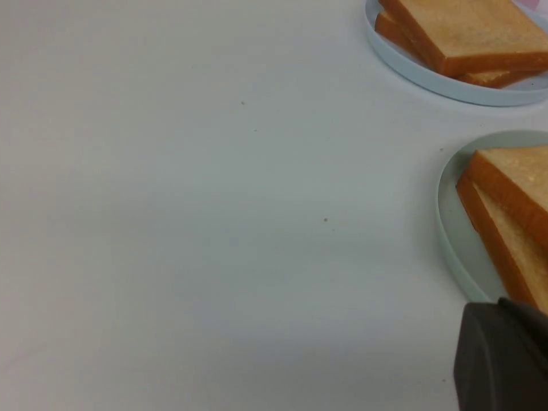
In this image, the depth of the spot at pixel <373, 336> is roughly 238 mm.
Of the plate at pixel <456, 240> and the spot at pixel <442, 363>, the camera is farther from the plate at pixel <456, 240>.
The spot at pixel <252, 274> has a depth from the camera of 255 mm.
